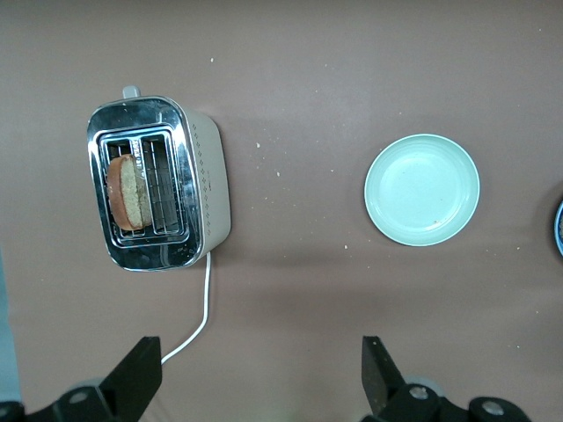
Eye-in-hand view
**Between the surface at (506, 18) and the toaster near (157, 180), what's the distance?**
Roughly 62.6 cm in a straight line.

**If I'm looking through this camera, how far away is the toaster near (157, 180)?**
Depth: 49.0 cm.

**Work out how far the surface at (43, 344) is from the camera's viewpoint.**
Maybe 74.4 cm.

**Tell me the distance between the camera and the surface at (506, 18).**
About 56.8 cm from the camera.

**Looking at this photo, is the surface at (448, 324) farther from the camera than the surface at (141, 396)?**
Yes

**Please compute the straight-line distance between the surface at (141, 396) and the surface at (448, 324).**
The distance is about 65.2 cm.

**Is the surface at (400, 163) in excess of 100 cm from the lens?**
No

